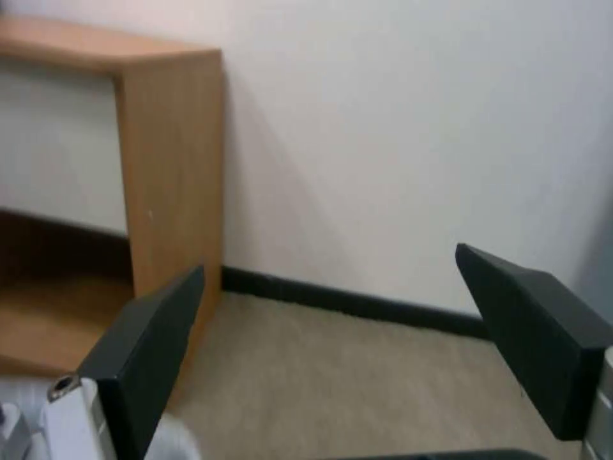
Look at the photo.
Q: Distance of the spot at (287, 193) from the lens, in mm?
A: Approximately 726 mm.
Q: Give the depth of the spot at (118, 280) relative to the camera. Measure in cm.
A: Approximately 68.4 cm.
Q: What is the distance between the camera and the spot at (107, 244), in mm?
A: Approximately 771 mm.
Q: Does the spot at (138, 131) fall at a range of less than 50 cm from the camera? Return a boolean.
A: True
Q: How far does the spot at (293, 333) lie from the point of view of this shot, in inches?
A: Approximately 29.6 in.
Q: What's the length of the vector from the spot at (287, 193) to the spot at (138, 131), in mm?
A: Approximately 380 mm.
